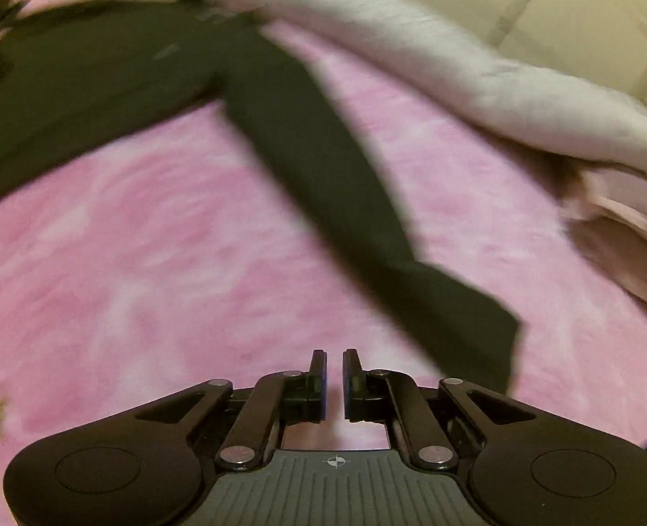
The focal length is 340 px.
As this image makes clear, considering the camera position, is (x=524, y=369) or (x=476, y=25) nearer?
(x=524, y=369)

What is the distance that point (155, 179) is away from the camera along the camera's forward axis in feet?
0.626

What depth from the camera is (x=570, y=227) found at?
377mm

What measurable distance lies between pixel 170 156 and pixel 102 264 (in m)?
0.099

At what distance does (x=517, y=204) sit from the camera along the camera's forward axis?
35.6 cm

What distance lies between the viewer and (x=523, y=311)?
0.239 meters

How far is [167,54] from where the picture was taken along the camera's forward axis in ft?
0.951

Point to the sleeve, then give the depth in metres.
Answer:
(337, 180), 0.251 metres

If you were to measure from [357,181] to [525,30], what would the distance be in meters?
1.540

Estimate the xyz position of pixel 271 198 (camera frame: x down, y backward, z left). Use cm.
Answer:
(-4.2, -21.6, 3.4)

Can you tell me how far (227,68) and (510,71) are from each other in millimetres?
414

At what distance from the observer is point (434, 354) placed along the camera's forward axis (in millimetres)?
186

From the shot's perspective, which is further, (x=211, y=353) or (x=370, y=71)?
(x=370, y=71)

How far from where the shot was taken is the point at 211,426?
0.069 metres

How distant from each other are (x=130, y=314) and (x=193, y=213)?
7.3 cm

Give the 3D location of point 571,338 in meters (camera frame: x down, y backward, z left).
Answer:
(0.069, -0.245, -0.232)

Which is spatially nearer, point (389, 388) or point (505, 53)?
point (389, 388)

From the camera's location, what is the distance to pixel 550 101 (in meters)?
0.359
